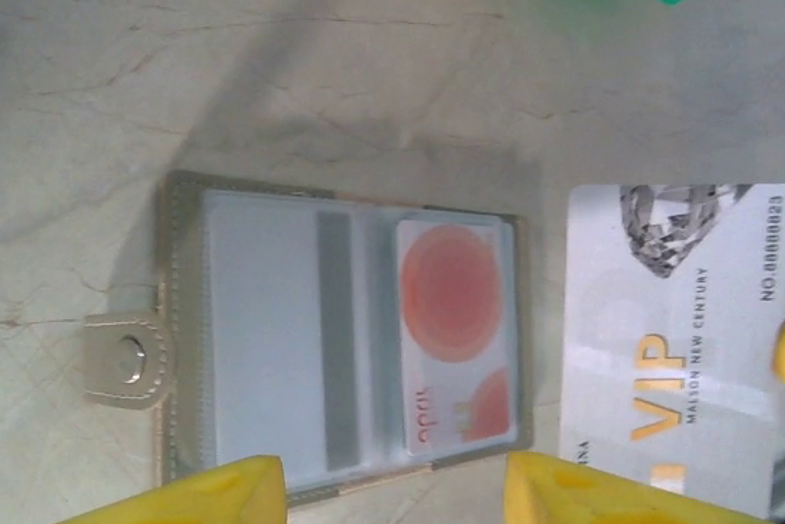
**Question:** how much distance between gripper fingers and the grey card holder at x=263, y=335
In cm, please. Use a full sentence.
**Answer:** Right now, the grey card holder at x=263, y=335 is 9.0 cm from the gripper tips.

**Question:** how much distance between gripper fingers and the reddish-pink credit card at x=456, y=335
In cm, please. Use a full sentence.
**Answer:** Right now, the reddish-pink credit card at x=456, y=335 is 12.7 cm from the gripper tips.

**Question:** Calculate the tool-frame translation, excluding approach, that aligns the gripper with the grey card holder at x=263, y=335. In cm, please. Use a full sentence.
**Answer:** The sideways and vertical offset from the gripper's axis to the grey card holder at x=263, y=335 is 3.9 cm left and 2.0 cm down.

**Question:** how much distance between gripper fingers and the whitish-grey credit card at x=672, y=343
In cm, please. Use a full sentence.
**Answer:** Right now, the whitish-grey credit card at x=672, y=343 is 8.3 cm from the gripper tips.

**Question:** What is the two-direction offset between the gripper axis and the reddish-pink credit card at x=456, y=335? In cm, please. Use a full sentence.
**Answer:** To line the gripper up with the reddish-pink credit card at x=456, y=335 in its own frame, it should move 2.6 cm right and 4.4 cm down.

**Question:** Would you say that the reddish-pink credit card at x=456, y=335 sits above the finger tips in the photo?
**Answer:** Yes.

